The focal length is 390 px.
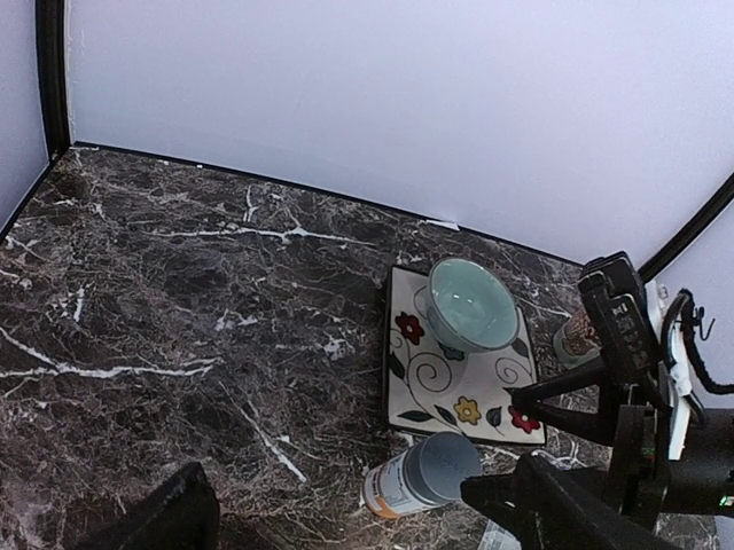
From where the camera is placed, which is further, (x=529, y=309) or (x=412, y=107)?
(x=529, y=309)

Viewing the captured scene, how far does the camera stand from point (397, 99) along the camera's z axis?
18.90 inches

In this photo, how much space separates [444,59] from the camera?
0.44m

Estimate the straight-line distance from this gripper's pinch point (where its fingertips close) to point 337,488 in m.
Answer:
0.25

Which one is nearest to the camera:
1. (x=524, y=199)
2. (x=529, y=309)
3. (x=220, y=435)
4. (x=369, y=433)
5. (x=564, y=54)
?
(x=220, y=435)

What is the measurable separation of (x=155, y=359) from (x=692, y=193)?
3.141ft

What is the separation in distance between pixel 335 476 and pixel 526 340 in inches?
12.17

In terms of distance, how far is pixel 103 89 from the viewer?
422mm

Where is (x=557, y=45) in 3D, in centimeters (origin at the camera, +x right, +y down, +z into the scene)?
(26.6, -30.7, 41.3)

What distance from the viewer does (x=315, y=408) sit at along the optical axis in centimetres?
35.0

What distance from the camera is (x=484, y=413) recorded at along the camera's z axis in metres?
0.40

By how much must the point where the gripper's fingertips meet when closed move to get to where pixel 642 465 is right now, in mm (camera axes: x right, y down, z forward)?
(119, 26, 31)

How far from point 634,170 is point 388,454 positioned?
628 mm

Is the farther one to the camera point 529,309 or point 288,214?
point 529,309

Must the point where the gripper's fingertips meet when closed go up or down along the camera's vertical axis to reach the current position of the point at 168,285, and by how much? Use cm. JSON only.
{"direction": "up", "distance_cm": 4.4}

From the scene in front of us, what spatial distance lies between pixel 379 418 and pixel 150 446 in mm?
212

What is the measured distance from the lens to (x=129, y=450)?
0.26 metres

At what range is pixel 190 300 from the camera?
372 mm

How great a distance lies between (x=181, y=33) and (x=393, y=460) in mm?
512

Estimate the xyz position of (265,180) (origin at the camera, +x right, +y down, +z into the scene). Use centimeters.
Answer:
(-12.8, -13.4, 53.1)

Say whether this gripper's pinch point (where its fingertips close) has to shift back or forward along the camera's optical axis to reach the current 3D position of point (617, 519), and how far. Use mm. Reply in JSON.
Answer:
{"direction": "back", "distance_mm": 37}

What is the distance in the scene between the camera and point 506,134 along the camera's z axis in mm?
523

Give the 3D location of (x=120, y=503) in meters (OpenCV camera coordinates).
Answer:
(-0.184, 0.177, 0.233)

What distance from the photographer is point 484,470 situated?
1.192 feet

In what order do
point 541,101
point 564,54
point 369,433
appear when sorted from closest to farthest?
1. point 369,433
2. point 564,54
3. point 541,101

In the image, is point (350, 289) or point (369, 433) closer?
point (369, 433)

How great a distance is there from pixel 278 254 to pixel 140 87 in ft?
0.99
